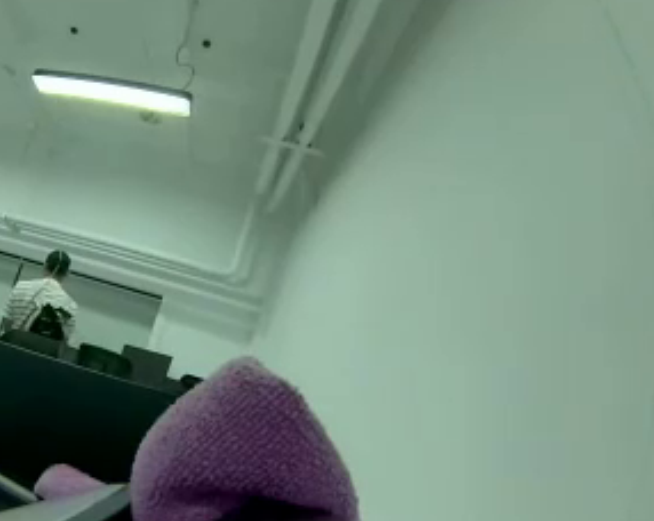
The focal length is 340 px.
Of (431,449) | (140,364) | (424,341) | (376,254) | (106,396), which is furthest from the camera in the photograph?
(140,364)

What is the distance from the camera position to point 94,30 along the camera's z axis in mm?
2119

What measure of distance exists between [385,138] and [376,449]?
4.972ft

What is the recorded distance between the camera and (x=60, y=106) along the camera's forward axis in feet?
9.076

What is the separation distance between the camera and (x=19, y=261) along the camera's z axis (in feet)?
9.646

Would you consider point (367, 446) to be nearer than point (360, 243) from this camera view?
Yes

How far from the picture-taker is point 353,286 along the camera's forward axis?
1807mm

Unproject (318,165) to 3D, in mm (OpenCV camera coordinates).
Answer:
(-45, -836, 3203)

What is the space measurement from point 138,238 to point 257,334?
1619mm

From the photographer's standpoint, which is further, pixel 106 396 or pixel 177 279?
pixel 177 279

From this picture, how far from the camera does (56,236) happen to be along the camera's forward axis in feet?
8.629

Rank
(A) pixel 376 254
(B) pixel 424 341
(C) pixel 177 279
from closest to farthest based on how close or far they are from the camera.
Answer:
(B) pixel 424 341
(A) pixel 376 254
(C) pixel 177 279

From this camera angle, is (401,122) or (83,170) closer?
(401,122)

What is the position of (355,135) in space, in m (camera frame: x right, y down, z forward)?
(0.229, -0.864, 2.558)

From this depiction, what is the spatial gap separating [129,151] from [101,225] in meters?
0.936

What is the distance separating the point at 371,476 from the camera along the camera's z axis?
39.87 inches

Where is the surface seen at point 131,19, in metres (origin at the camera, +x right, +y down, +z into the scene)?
(-1.232, -1.887, 2.097)

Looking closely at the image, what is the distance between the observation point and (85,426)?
16.48 inches

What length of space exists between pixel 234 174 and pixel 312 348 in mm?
2459

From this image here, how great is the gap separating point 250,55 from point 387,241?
1840mm

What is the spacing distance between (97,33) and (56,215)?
1.982 metres

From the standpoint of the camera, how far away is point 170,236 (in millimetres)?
3368

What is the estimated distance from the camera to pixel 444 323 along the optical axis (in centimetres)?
104.2
